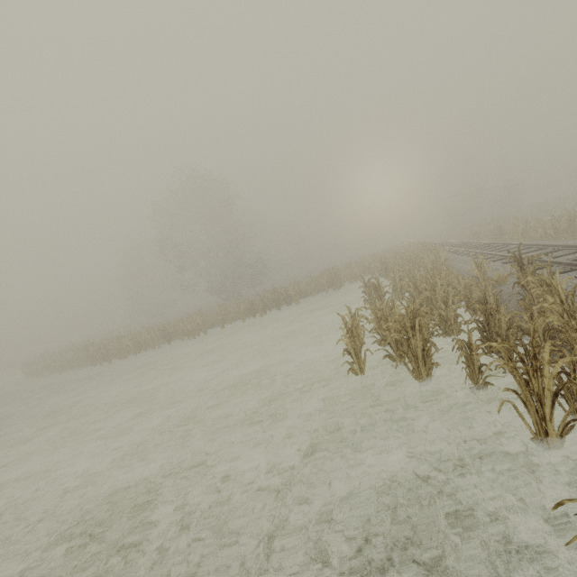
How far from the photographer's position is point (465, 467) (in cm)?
428

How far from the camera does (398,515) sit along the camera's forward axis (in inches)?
152

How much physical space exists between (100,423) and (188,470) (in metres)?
6.43

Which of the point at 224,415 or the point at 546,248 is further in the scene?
the point at 546,248

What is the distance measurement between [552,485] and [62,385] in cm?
2511

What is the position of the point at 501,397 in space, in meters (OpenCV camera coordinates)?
(4.11, 2.10, 5.57)

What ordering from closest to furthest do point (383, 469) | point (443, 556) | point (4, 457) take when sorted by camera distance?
point (443, 556)
point (383, 469)
point (4, 457)

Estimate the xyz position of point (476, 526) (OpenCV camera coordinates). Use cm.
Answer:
(225, 284, 345)

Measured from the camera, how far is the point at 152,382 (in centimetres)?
1373

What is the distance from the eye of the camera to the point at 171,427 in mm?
8430

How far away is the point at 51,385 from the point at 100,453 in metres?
17.8

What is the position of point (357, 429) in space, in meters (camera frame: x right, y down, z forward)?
(1.40, 2.87, 5.87)

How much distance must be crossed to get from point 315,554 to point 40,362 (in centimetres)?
3274

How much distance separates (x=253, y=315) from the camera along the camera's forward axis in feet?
76.2

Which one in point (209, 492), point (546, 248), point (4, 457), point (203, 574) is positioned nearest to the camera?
point (203, 574)

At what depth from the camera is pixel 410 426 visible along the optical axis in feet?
18.0

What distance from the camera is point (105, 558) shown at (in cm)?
457

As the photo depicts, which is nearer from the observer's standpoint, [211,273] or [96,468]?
[96,468]

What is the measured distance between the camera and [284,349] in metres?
12.8

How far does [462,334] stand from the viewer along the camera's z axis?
8.89 m

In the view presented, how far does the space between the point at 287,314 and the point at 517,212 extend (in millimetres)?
29237

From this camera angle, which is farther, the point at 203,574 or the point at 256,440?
the point at 256,440
